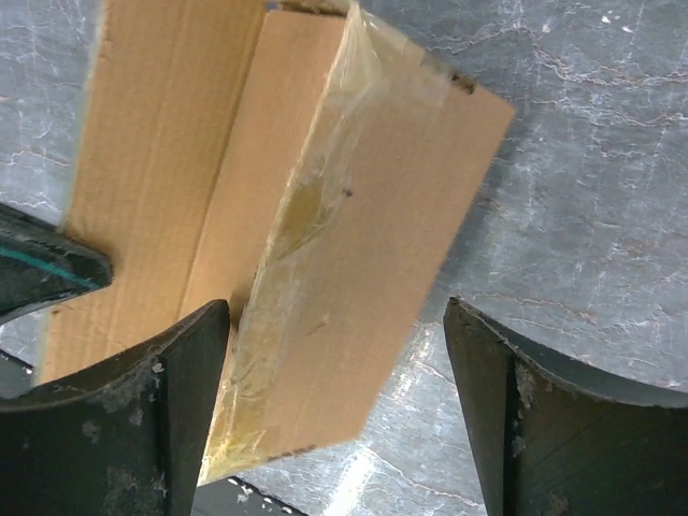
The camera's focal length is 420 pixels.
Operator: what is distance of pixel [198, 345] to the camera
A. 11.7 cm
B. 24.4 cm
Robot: A. 11.7 cm
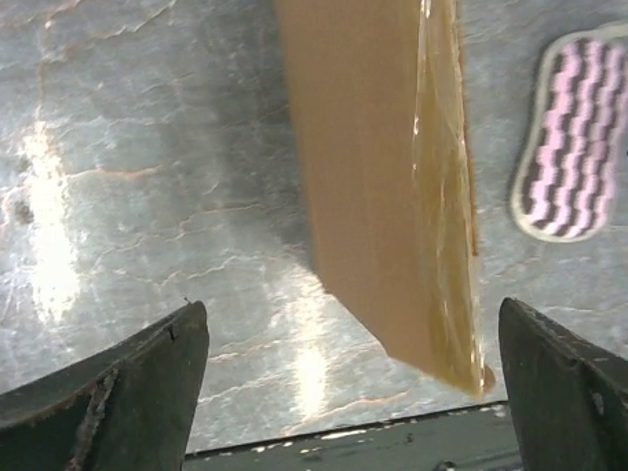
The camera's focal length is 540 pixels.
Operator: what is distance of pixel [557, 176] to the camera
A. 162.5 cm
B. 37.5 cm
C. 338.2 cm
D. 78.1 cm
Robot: B. 37.5 cm
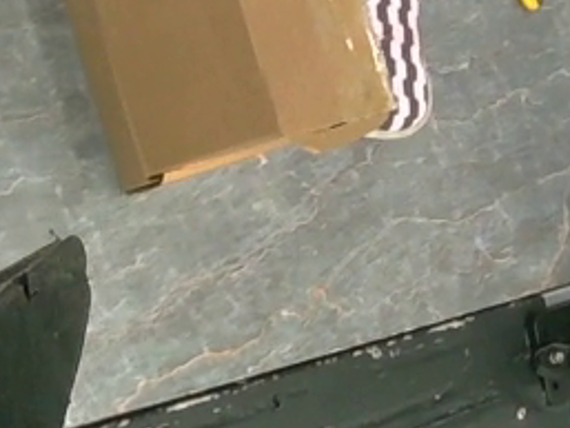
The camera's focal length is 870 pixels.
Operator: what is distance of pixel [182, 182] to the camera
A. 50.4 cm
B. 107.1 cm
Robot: A. 50.4 cm
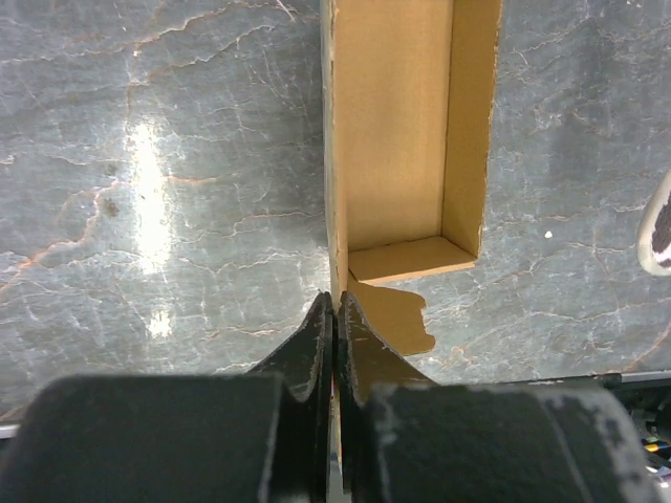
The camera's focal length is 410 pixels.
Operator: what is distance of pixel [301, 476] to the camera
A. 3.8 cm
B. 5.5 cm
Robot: B. 5.5 cm
